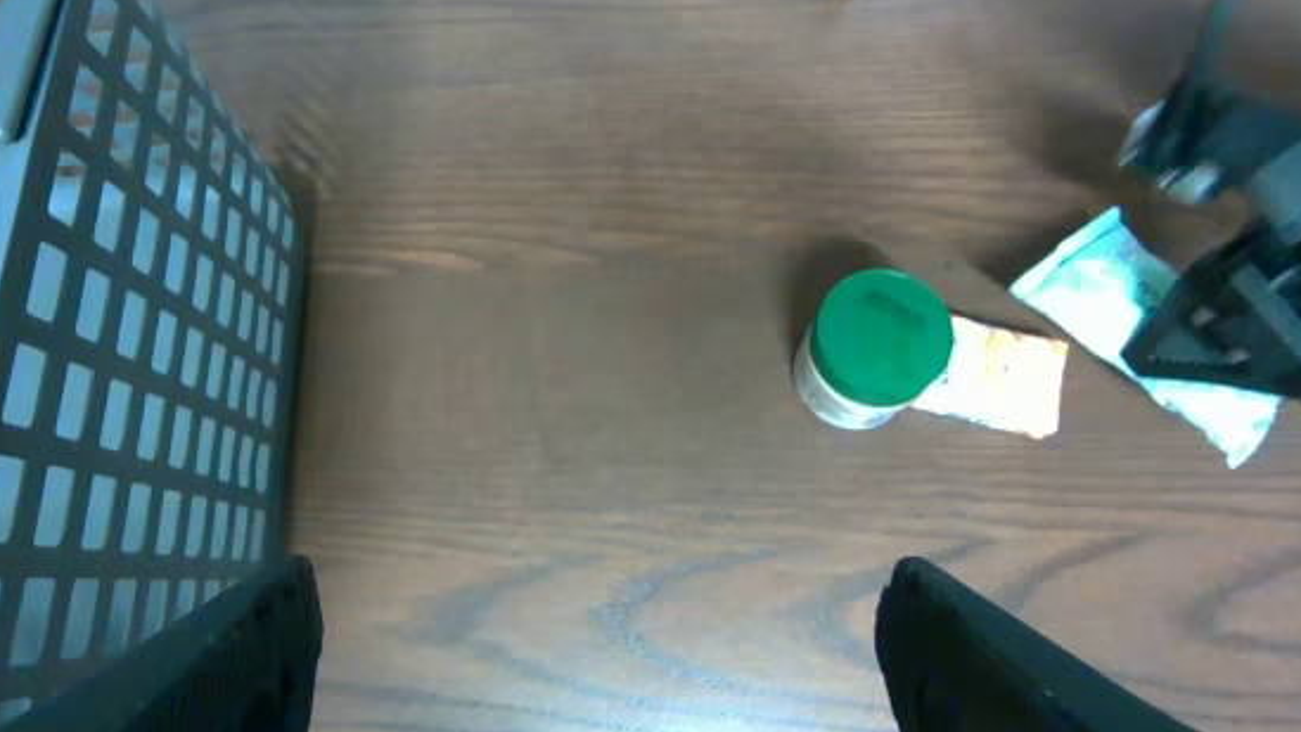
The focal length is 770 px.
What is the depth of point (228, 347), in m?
0.377
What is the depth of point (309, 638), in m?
0.099
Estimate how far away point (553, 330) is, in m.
0.479
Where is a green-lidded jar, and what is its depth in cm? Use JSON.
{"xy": [875, 351], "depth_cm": 36.8}
